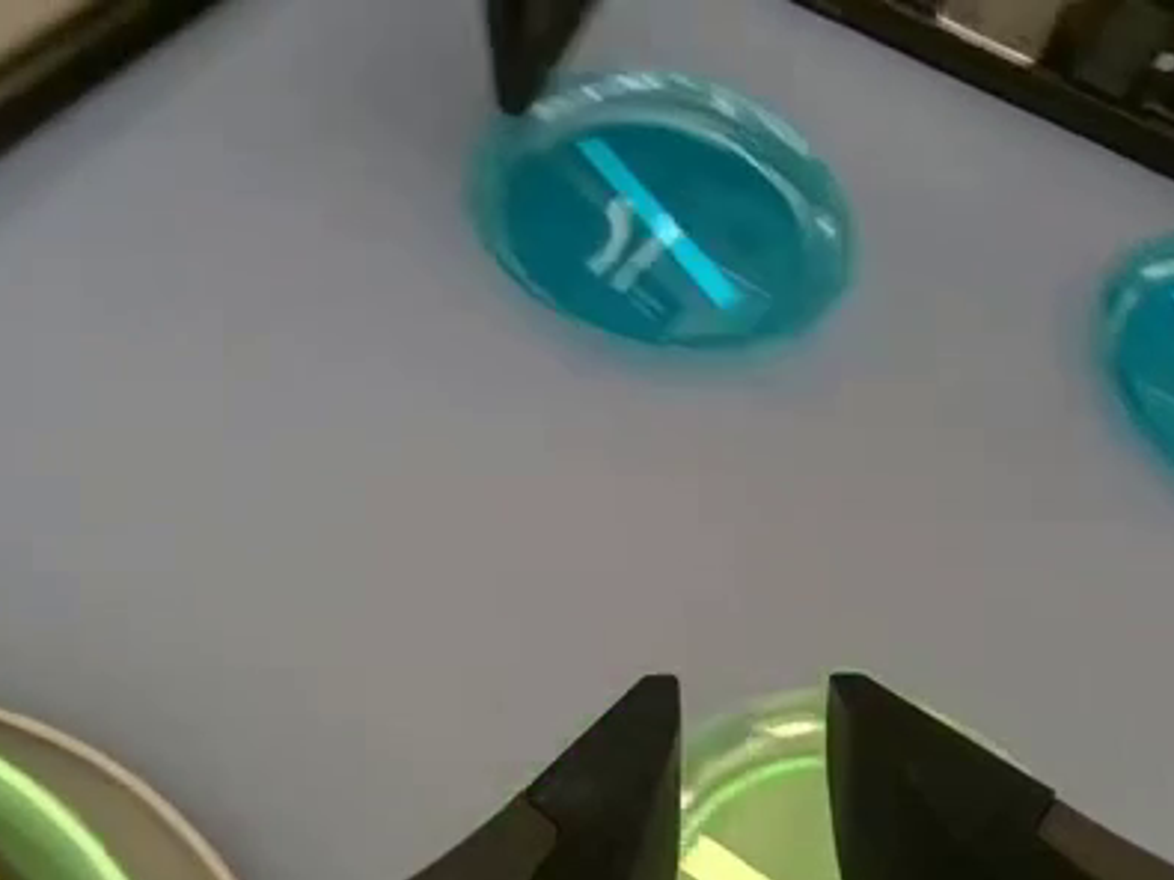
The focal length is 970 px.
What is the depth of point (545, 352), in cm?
35.6
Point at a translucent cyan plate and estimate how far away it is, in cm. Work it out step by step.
Position in the image: (661, 209)
Opposite edges: (478, 156), (847, 261)
Apparent span = √((847 - 478)² + (261 - 156)²) = 384 px
Real span ≈ 16.0 cm
Depth = focal length × real span / apparent span = 970 × 16.0 / 384 = 40.4 cm
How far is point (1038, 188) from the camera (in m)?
0.452
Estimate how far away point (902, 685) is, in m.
0.315
